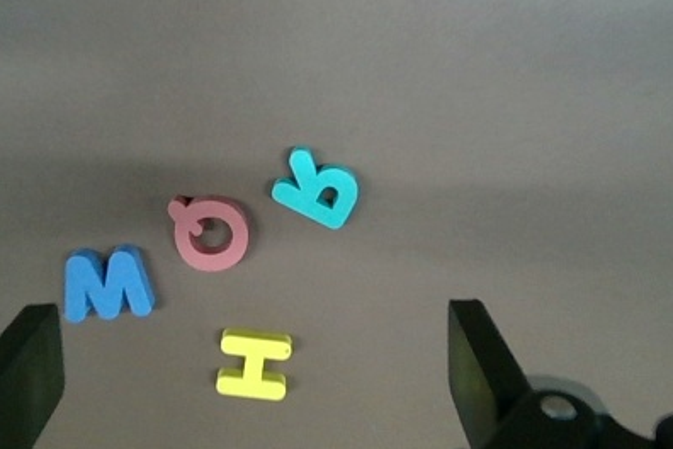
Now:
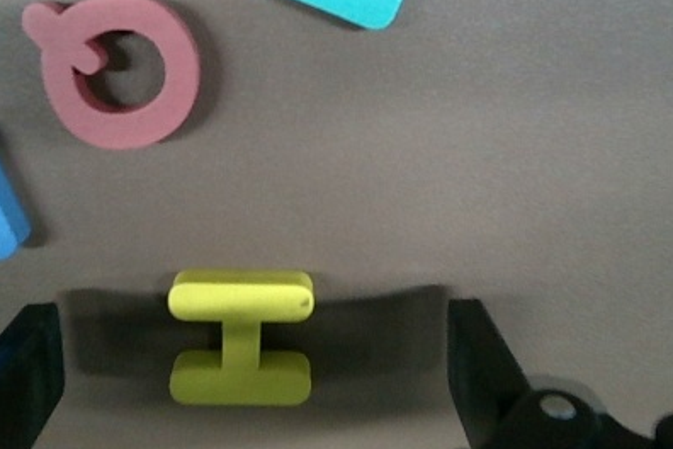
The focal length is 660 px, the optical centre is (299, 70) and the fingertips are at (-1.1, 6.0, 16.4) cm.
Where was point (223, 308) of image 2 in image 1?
[246, 349]
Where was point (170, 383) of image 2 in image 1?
[217, 383]
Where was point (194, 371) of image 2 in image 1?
[229, 378]
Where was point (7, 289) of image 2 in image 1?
[143, 329]
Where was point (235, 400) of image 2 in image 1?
[247, 394]
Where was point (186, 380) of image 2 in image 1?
[224, 382]
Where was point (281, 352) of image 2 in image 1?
[272, 373]
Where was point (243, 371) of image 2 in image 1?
[253, 380]
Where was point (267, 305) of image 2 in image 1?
[268, 350]
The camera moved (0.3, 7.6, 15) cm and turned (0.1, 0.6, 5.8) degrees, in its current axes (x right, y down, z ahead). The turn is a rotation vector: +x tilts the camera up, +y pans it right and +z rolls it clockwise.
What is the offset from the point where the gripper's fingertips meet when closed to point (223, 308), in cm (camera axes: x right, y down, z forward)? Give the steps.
In image 1: (246, 349)
Lens distortion: too large to triangulate
Depth by eye ≈ 14.4 cm
Right of the camera = (x − centre x) × depth ÷ focal length = (223 − 299) × 14.4 ÷ 660 = -1.7 cm
Down from the camera = (y − centre y) × depth ÷ focal length = (308 − 70) × 14.4 ÷ 660 = 5.2 cm
Offset = (right, down, depth) − fingertips = (-1.7, 5.2, 14.4) − (-1.1, 6.0, 16.4) = (-0.6, -0.8, -2.0) cm
Would closing now pinch that exact spot? yes
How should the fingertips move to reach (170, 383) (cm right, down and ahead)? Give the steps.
In image 1: (217, 383)
Lens distortion: small
With the camera's turn undone = (217, 383) rotated by (-0.1, -0.6, -5.8) degrees = (242, 392)
Shift in x = 242 − 170 = 72 px
Pixels from centre = 242 − 299 = -57 px
Depth = (focal length × move right − pixels from centre × move ahead) ÷ shift = (660 × 0.3 − (-57) × 15) ÷ 72 = (198 − (-855)) ÷ 72 = 1053 ÷ 72 = 14.6 cm
Right of the camera = (x − centre x) × depth ÷ focal length = (170 − 299) × 14.6 ÷ 660 = -2.9 cm
Down from the camera = (y − centre y) × depth ÷ focal length = (383 − 70) × 14.6 ÷ 660 = 6.9 cm
Offset = (right, down, depth) − fingertips = (-2.9, 6.9, 14.6) − (-1.1, 6.0, 16.4) = (-1.8, 0.9, -1.8) cm
Would closing now pinch that exact spot? yes
